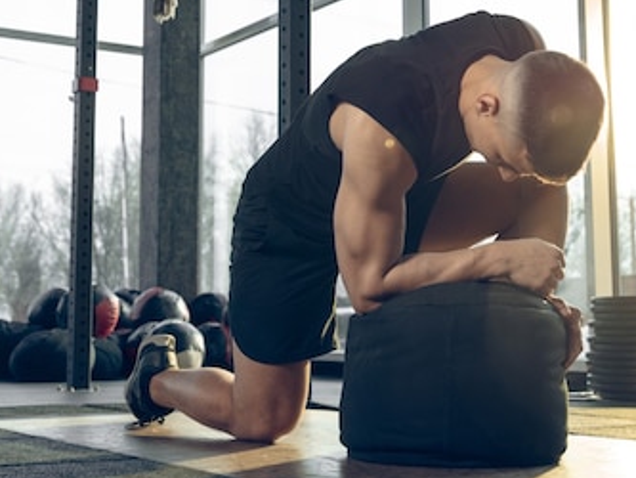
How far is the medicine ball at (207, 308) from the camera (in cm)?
615.6
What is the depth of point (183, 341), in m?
4.223
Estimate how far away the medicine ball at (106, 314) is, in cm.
548.4
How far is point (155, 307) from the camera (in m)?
5.863
